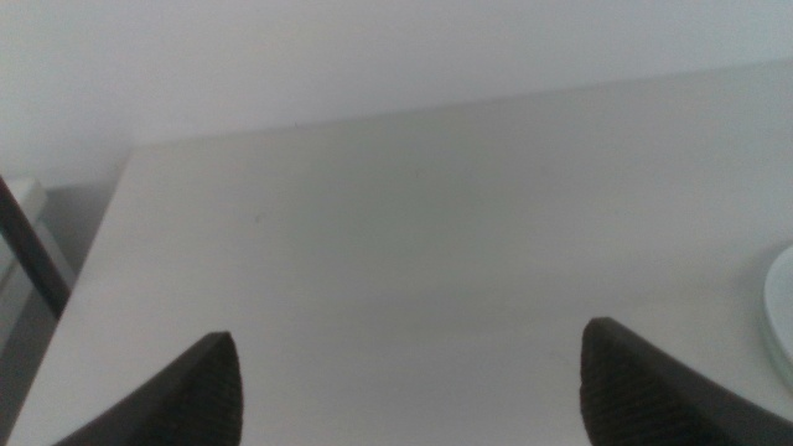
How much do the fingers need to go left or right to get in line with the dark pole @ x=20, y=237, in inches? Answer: 10 in to the left
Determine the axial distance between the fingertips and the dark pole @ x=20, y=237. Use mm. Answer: roughly 263 mm
